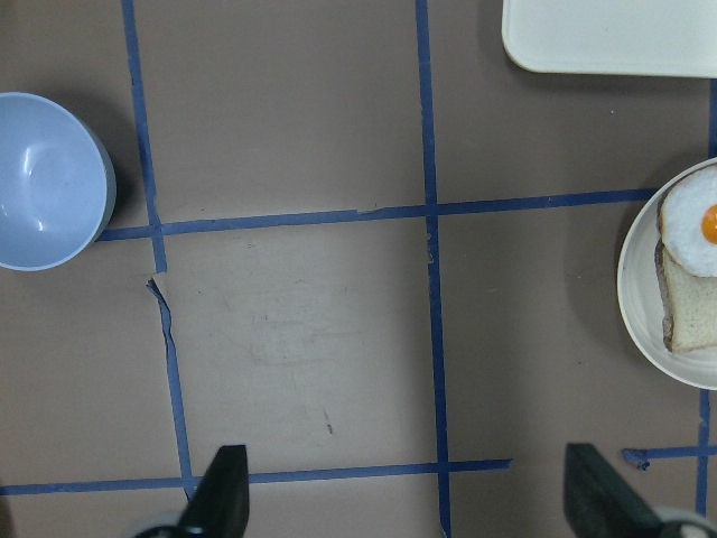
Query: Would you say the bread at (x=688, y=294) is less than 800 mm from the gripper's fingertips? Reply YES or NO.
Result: YES
